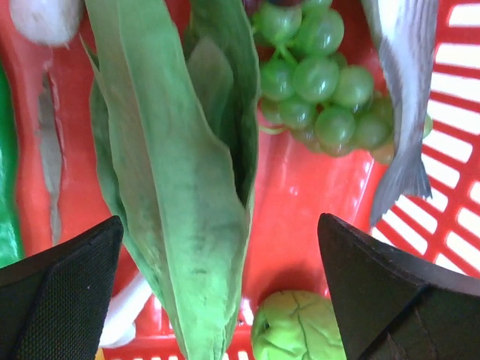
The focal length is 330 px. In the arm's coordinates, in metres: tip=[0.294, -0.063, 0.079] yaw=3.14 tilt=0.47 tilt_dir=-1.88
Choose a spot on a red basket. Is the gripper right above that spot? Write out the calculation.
Red basket: at (467, 229)
Where the gripper would land: (222, 222)
Offset right in the picture ≈ 0.120 m
Offset up in the picture ≈ -0.008 m
Picture right, in the arm's axes = (cos(yaw), sin(yaw)) = (cos(3.14), sin(3.14)) = (-1.000, 0.002)
Picture up, in the arm's axes = (-sin(yaw), cos(yaw)) = (-0.002, -1.000)
Move = offset right * picture right + offset up * picture up = 0.120 * (-1.000, 0.002) + (-0.008) * (-0.002, -1.000) = (-0.120, 0.008) m
Target = tip + move = (0.294, -0.063) + (-0.120, 0.008) = (0.174, -0.055) m
Length of the move = sqrt((-0.120)^2 + 0.008^2) = 0.120 m
Lined up (within 0.02 m)? 0.120 >= 0.02, so no
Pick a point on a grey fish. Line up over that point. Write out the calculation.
Grey fish: at (400, 19)
Where the gripper would land: (222, 222)
Offset right in the picture ≈ 0.070 m
Offset up in the picture ≈ 0.084 m
Picture right, in the arm's axes = (cos(yaw), sin(yaw)) = (cos(3.14), sin(3.14)) = (-1.000, 0.002)
Picture up, in the arm's axes = (-sin(yaw), cos(yaw)) = (-0.002, -1.000)
Move = offset right * picture right + offset up * picture up = 0.070 * (-1.000, 0.002) + 0.084 * (-0.002, -1.000) = (-0.070, -0.084) m
Target = tip + move = (0.294, -0.063) + (-0.070, -0.084) = (0.224, -0.147) m
Length of the move = sqrt((-0.070)^2 + (-0.084)^2) = 0.109 m
Already lined up (within 0.02 m)? 0.109 >= 0.02, so no
